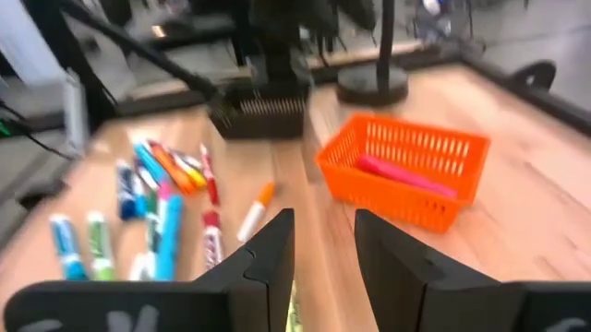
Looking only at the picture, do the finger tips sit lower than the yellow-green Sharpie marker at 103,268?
no
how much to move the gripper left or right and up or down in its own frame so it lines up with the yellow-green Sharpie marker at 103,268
197 mm left, 137 mm down
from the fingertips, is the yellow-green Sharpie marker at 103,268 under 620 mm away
yes
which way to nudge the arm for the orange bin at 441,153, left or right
right
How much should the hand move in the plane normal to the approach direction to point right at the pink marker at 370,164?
78 mm right, 68 mm down
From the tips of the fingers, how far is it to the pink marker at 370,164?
roughly 265 mm
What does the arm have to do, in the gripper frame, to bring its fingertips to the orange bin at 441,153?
155 mm right, 49 mm down, 229 mm forward
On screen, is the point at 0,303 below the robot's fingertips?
yes
